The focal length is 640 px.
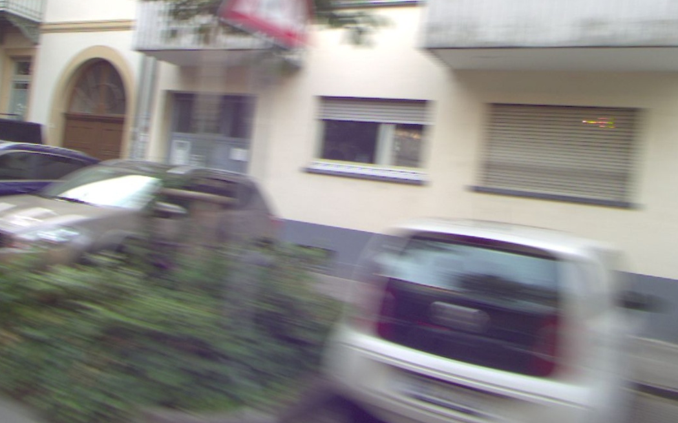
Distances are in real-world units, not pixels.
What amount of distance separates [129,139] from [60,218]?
25.0 feet

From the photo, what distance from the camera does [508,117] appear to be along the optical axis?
966 centimetres

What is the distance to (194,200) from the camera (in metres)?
4.69

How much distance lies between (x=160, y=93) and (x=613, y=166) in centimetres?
857

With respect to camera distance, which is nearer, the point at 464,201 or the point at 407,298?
the point at 407,298

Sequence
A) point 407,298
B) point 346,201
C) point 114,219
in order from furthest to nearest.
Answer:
point 346,201, point 114,219, point 407,298

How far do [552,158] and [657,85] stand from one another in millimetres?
1591

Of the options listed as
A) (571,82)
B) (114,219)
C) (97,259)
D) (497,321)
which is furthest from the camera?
(571,82)

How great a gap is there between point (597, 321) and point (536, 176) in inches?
238

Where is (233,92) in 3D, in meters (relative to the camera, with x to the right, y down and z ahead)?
(-2.00, -2.16, 11.93)

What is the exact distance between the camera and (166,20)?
5.79 meters

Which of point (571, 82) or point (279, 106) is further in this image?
point (279, 106)

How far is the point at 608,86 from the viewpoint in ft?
29.4

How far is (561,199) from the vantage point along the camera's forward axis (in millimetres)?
9130

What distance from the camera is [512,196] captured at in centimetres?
951

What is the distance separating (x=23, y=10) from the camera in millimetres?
14732

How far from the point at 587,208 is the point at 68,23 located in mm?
11656

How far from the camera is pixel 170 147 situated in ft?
42.7

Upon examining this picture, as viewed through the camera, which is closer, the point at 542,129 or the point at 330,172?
the point at 542,129

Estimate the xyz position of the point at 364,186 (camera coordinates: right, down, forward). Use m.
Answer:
(0.41, -0.39, 10.61)

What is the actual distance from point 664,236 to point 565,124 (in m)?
1.96

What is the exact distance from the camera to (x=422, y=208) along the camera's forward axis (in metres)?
10.1

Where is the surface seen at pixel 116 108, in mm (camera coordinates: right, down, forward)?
(-4908, -2183, 13769)
